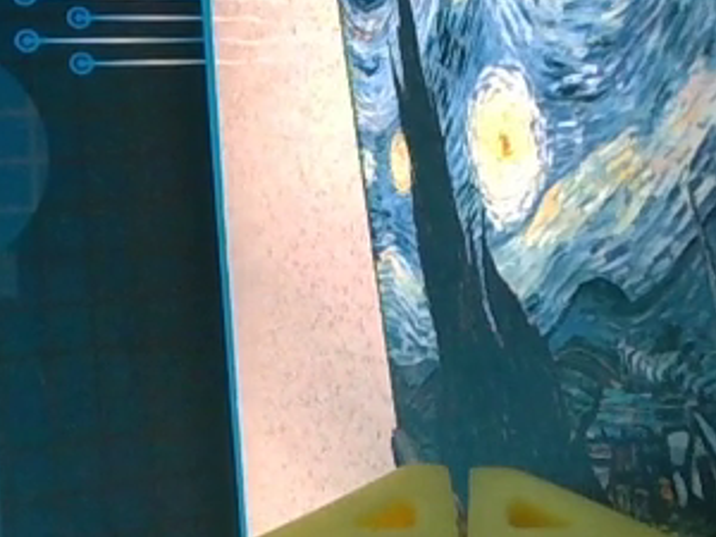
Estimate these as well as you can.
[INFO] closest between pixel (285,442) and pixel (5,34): pixel (285,442)
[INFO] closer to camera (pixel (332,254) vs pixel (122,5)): pixel (332,254)
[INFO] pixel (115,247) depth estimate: 76.4 cm
